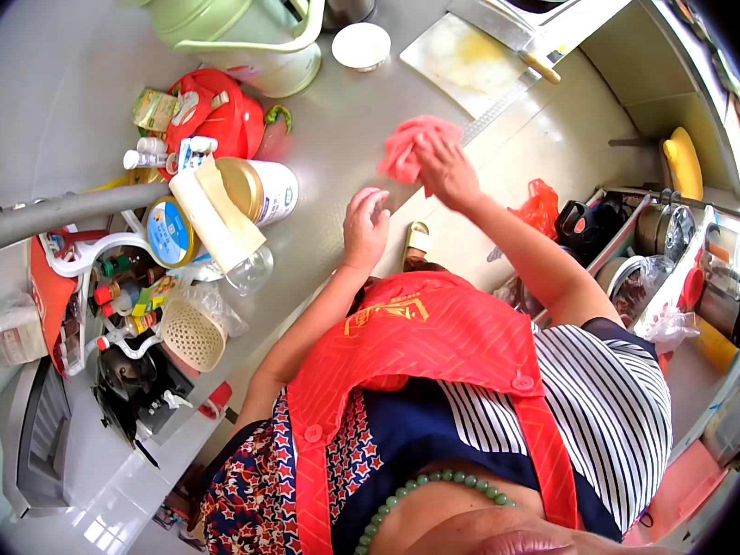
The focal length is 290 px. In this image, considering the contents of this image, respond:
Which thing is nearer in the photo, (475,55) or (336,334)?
(336,334)

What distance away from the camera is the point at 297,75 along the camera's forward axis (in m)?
0.41

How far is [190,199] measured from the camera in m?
0.37

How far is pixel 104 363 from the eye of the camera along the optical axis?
0.67 m

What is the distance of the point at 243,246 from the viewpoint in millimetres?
392

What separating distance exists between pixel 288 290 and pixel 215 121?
413mm

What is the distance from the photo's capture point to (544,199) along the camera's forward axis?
3.876 ft

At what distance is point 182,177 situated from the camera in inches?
14.13

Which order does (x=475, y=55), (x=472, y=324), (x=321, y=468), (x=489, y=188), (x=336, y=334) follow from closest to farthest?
(x=321, y=468) < (x=472, y=324) < (x=336, y=334) < (x=475, y=55) < (x=489, y=188)

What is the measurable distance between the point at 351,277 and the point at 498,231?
240 millimetres

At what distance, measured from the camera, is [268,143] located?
0.52 m

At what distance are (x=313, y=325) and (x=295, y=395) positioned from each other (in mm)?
152

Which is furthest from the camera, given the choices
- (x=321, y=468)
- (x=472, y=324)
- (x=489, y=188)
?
(x=489, y=188)

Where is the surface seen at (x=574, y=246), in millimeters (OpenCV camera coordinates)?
(979, -144, 1095)

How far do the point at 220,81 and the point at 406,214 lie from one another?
1.04 metres

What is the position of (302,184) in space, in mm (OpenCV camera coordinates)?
(-140, -196, 566)

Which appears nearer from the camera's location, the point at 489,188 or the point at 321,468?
the point at 321,468

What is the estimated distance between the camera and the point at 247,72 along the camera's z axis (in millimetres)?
328

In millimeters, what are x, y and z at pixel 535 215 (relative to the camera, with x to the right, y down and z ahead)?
(806, -296, 1190)

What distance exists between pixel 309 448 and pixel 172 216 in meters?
0.43

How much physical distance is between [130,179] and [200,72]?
298 millimetres

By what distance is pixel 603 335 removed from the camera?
18.9 centimetres
